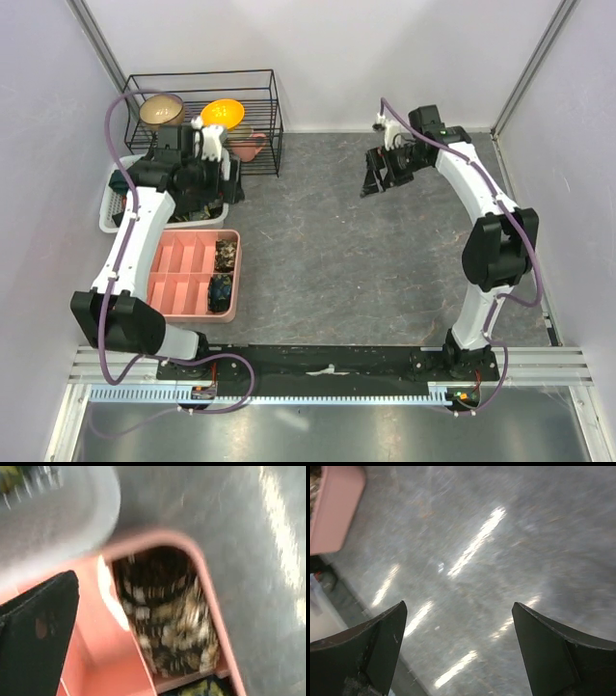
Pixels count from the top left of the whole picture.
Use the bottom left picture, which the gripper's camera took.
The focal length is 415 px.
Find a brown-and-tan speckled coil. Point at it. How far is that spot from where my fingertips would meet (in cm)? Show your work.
Where the fingertips would meet: pixel (196, 579), depth ≈ 14.9 cm
Brown-and-tan speckled coil: pixel (169, 617), depth ≈ 27.4 cm
Ahead = object depth − fingertip depth = 27.4 − 14.9 = 12.5 cm
Right of the fingertips ≈ -1.9 cm
Down from the fingertips ≈ 4.1 cm
Distance = √(ahead² + right² + down²) = √(12.5² + (-1.9)² + 4.1²) = 13.3 cm
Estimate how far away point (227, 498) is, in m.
0.361
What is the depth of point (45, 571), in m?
0.240
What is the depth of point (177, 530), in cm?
35.9
